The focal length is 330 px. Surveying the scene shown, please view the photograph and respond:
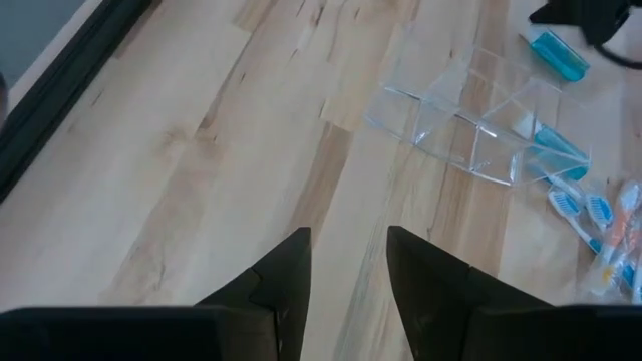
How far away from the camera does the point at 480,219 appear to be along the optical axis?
1.051ft

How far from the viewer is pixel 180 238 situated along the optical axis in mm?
253

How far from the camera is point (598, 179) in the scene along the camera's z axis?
36.9 centimetres

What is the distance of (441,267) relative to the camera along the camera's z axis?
7.5cm

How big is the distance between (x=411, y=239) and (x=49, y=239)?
26.4 cm

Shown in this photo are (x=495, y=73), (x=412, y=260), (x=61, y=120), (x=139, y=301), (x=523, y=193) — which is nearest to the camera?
(x=412, y=260)

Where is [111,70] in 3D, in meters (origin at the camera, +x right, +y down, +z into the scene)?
(-0.182, -0.097, 0.277)

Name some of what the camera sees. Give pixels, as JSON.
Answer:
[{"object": "clear plastic cup", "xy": [470, 130]}]

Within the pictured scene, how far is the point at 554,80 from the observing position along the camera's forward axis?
39.9 centimetres

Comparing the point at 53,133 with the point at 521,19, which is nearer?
the point at 53,133

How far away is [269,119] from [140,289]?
0.563 ft

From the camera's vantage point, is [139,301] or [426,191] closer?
[139,301]

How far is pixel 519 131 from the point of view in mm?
363

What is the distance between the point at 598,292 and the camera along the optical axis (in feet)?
0.933

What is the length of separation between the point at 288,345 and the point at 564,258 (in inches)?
14.47

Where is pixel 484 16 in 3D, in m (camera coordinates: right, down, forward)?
(0.201, -0.209, 0.403)

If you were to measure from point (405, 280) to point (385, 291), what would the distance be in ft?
0.670

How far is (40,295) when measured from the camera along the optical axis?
22.3 centimetres
